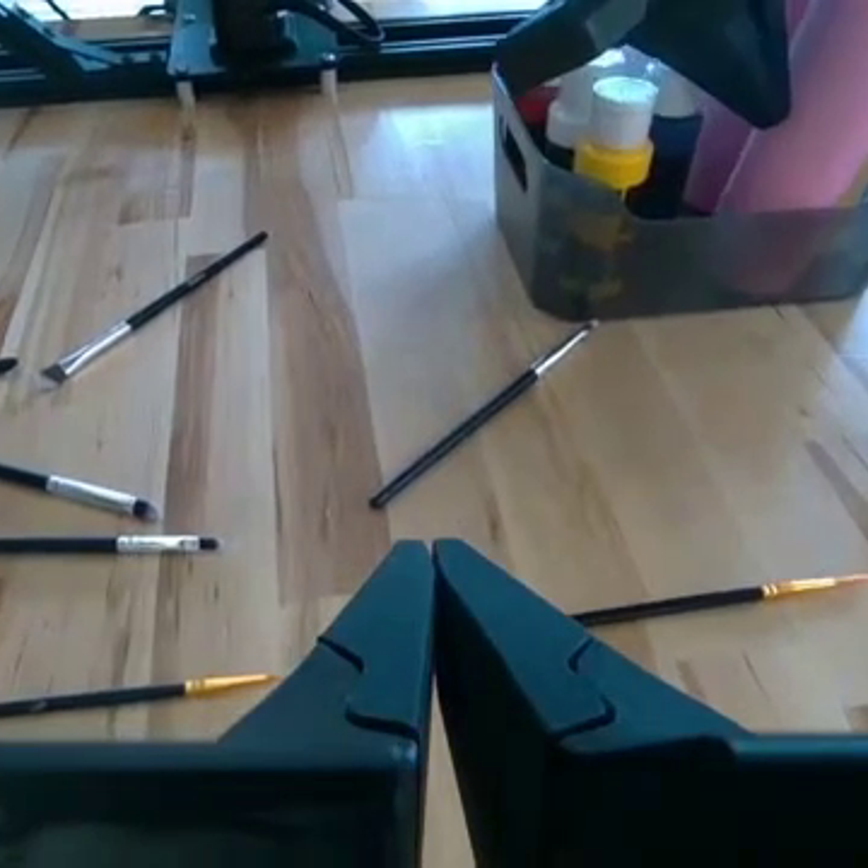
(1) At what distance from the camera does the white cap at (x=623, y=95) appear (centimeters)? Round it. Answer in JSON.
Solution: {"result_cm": 33}
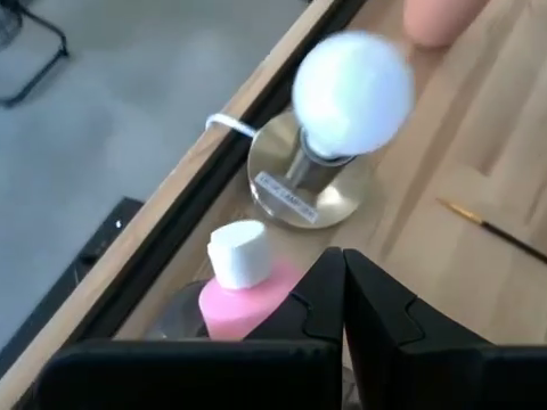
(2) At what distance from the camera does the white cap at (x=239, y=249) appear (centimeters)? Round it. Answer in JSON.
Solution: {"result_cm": 16}
